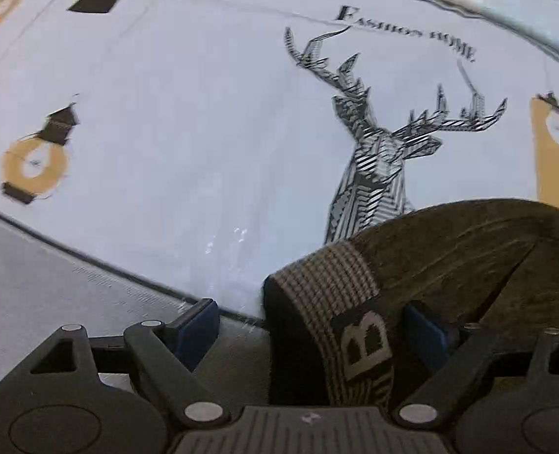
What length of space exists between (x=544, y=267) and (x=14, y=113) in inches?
14.51

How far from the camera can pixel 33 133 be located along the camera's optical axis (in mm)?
213

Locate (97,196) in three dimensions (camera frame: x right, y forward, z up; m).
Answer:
(-0.109, 0.198, 0.018)

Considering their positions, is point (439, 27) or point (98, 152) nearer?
point (98, 152)

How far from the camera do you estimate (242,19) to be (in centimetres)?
25.3

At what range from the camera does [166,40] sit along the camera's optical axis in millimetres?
244

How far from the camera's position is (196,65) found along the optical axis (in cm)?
23.5

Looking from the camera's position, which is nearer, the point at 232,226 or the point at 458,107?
the point at 232,226

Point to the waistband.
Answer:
(353, 311)

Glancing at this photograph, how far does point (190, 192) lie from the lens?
7.89 inches

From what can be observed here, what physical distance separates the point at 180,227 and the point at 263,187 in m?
0.051

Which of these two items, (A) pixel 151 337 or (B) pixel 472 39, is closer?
(A) pixel 151 337

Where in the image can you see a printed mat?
(176, 135)

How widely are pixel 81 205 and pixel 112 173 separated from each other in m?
0.027

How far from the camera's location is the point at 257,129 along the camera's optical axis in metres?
0.216

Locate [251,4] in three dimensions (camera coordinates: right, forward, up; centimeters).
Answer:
(-2.7, 26.1, 18.3)

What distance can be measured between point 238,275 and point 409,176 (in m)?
0.115

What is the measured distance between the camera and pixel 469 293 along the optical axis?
151 mm

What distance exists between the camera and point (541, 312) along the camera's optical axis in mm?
153
